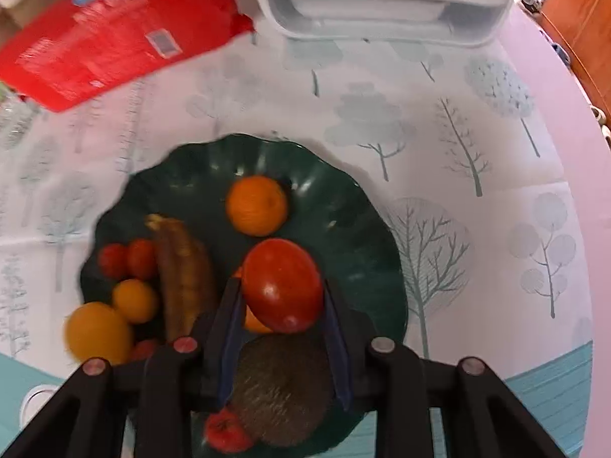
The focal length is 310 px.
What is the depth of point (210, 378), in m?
0.068
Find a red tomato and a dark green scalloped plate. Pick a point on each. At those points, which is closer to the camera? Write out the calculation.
Red tomato: at (283, 285), depth ≈ 10.3 cm
Dark green scalloped plate: at (347, 208), depth ≈ 19.8 cm
Comparison: 10.3 < 19.8
Closer: red tomato
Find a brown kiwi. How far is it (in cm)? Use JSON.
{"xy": [282, 388], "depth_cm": 13.4}
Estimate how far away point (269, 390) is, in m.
0.135
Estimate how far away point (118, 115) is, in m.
0.295
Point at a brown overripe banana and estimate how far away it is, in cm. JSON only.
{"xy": [184, 278], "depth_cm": 17.6}
